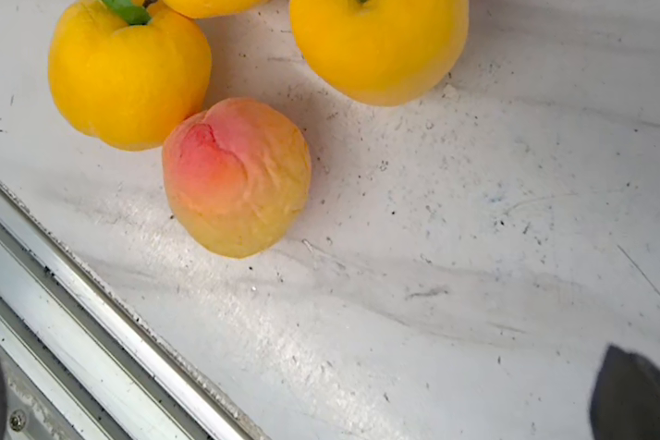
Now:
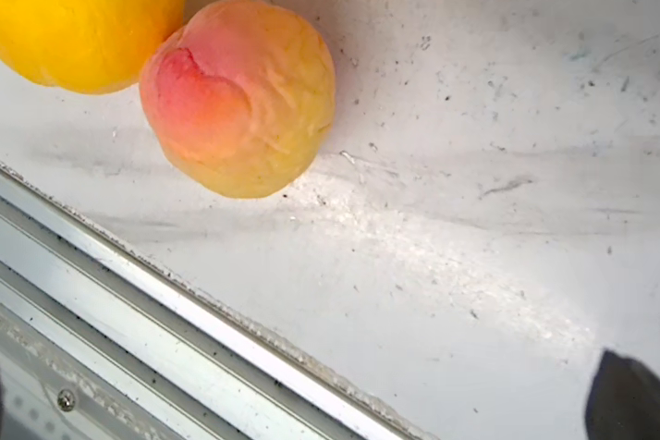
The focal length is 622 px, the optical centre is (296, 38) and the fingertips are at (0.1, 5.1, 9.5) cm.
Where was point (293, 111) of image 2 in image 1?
[277, 191]
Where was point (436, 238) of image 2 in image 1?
[366, 326]
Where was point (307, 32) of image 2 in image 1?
[297, 136]
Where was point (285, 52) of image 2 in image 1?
[279, 144]
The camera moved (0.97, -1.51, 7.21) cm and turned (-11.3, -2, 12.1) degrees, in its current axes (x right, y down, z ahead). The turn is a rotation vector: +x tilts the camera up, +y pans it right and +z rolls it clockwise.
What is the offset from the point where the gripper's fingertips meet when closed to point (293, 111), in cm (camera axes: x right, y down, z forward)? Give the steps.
Same point in image 1: (277, 191)
Lens distortion: small, but non-square pixels can throw off triangulation
Depth: about 20.6 cm
Right of the camera = (x - centre x) * depth / focal length = (293 - 296) * 20.6 / 622 = -0.1 cm
Down from the camera = (y - centre y) * depth / focal length = (111 - 38) * 20.6 / 622 = 2.4 cm
From the fingertips = (right, down, depth) - fingertips = (-0.1, 2.4, 20.6) - (0.1, 5.1, 9.5) = (-0.2, -2.7, 11.1) cm
If I closed now, would that point be between the fingertips? no
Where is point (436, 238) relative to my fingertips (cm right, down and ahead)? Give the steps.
Same point in image 1: (366, 326)
Lens distortion: small, but non-square pixels can throw off triangulation
Depth: about 24.1 cm
Right of the camera: about 5.5 cm
Down from the camera: about 7.2 cm
From the fingertips = (right, down, depth) - fingertips = (5.5, 7.2, 24.1) - (0.1, 5.1, 9.5) = (5.4, 2.1, 14.6) cm
If I closed now, would that point be between the fingertips? no
